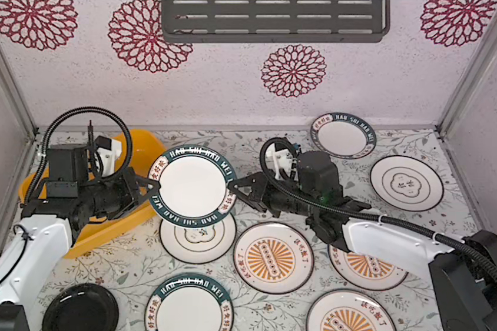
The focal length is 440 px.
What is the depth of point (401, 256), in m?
0.59
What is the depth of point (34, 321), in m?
0.88
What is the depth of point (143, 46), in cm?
109.4
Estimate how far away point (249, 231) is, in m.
1.01
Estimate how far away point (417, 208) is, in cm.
106.3
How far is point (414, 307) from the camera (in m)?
0.92
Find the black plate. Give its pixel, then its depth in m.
(82, 317), 0.883 m
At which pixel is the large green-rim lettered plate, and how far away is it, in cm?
(188, 316), 89.3 cm
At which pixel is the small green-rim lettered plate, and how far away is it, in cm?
(341, 134), 123.1 cm
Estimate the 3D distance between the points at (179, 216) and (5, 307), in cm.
41.1
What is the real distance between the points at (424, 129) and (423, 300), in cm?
54.0
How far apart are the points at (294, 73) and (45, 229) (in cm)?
80.0
